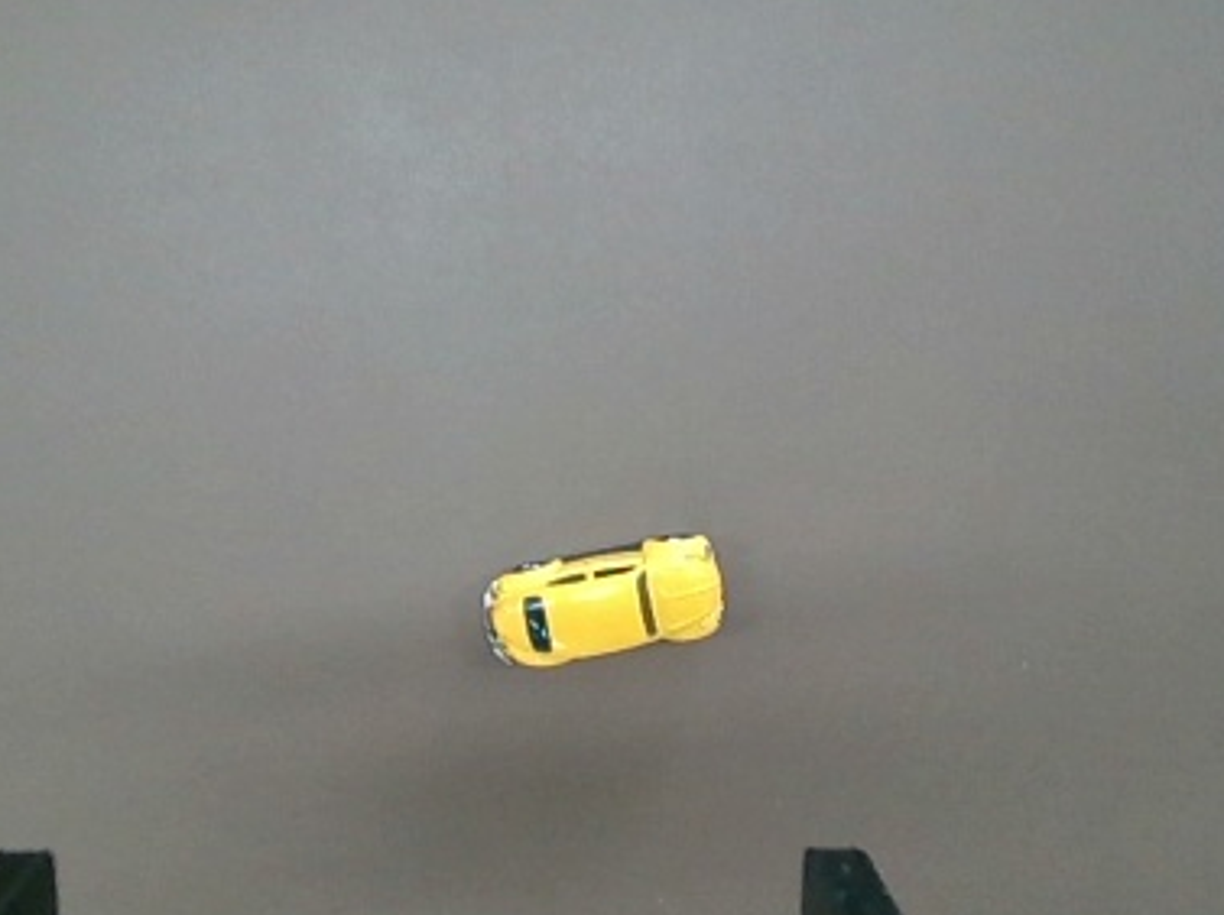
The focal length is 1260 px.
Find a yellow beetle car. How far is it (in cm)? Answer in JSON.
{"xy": [621, 598], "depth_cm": 56.5}
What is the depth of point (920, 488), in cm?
59.7
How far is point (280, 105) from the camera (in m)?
0.582
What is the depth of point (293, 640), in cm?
59.5
